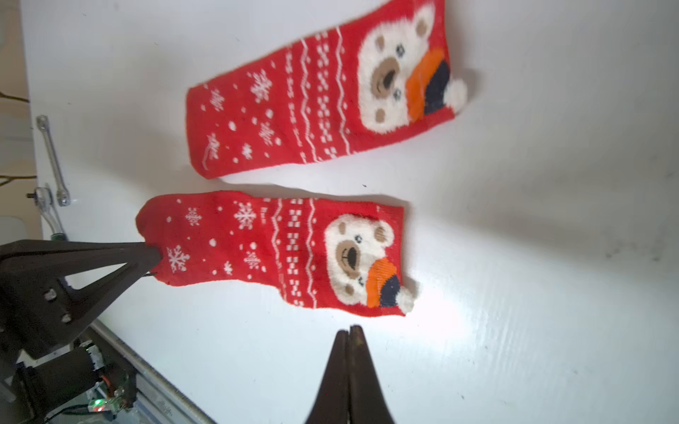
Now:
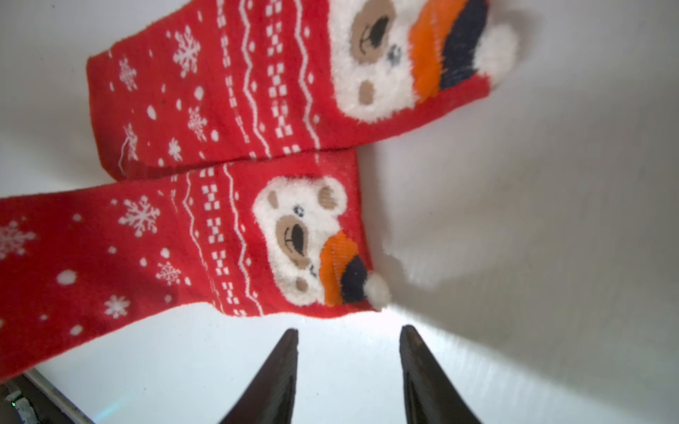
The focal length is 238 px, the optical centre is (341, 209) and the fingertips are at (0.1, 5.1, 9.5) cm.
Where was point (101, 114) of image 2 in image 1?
[193, 126]
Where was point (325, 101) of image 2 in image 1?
[354, 120]
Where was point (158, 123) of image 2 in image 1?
[236, 133]
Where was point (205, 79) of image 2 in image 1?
[274, 104]
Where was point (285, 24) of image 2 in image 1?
[330, 73]
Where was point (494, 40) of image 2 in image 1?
[454, 88]
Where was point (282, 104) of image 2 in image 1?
[326, 121]
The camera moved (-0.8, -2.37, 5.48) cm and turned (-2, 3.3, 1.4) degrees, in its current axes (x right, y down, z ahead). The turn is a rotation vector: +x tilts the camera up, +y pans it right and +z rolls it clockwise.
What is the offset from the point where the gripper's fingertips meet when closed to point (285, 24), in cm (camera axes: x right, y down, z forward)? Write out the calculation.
Match in image 1: (330, 73)
Lens distortion: small, but non-square pixels can throw off triangulation
Depth ≈ 9.6 cm
Right of the camera ≈ -2.3 cm
Down from the camera ≈ -7.0 cm
Offset = (right, down, depth) - fingertips = (-2.3, -7.0, 9.6) - (0.1, 5.1, 9.5) = (-2.4, -12.1, 0.1) cm
Between the fingers? no
